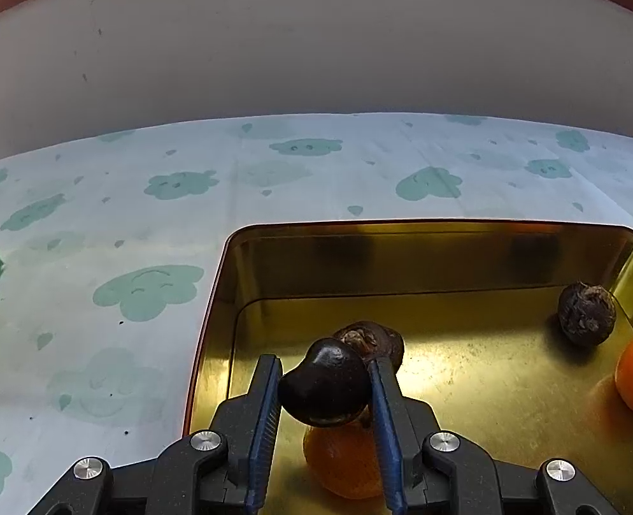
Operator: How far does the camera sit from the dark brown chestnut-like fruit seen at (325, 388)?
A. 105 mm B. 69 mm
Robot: A
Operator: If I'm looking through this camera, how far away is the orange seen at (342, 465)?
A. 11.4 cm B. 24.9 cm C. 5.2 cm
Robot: A
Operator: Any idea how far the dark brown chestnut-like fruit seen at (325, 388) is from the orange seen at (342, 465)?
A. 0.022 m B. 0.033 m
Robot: B
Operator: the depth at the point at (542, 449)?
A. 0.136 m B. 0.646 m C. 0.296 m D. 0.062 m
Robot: A
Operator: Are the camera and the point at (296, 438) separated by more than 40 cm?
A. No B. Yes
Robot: A
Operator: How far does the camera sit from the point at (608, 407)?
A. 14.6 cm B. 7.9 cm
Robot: A
